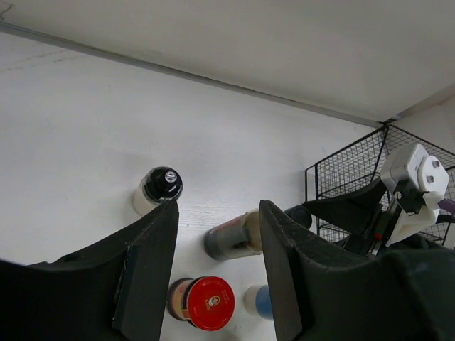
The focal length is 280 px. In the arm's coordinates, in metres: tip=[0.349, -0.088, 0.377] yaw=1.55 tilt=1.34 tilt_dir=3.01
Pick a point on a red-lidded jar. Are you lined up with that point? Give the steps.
Red-lidded jar: pixel (202, 301)
Spot straight below the gripper: (130, 268)
Gap right in the image ≈ 0.078 m
Gap up in the image ≈ -0.049 m
Image right, in the arm's axes = (cos(yaw), sin(yaw)) = (cos(1.55), sin(1.55)) = (0.021, 1.000)
Image up, in the arm's axes = (-sin(yaw), cos(yaw)) = (-1.000, 0.021)
Move = gap right × image right + gap up × image up = 0.078 × (0.021, 1.000) + (-0.049) × (-1.000, 0.021) = (0.051, 0.077) m
Target = tip + move = (0.349, -0.088) + (0.051, 0.077) = (0.400, -0.011) m
Distance to move = √(0.051² + 0.077²) = 0.092 m
Lined up (within 0.02 m)? 0.092 ≥ 0.02, so no
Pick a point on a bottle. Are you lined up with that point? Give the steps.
Bottle: pixel (161, 185)
Spot straight below the gripper: (130, 268)
Gap right in the image ≈ 0.013 m
Gap up in the image ≈ 0.102 m
Image right, in the arm's axes = (cos(yaw), sin(yaw)) = (cos(1.55), sin(1.55)) = (0.021, 1.000)
Image up, in the arm's axes = (-sin(yaw), cos(yaw)) = (-1.000, 0.021)
Move = gap right × image right + gap up × image up = 0.013 × (0.021, 1.000) + 0.102 × (-1.000, 0.021) = (-0.102, 0.015) m
Target = tip + move = (0.349, -0.088) + (-0.102, 0.015) = (0.247, -0.073) m
Distance to move = √((-0.102)² + 0.015²) = 0.103 m
Lined up (within 0.02 m)? 0.103 ≥ 0.02, so no
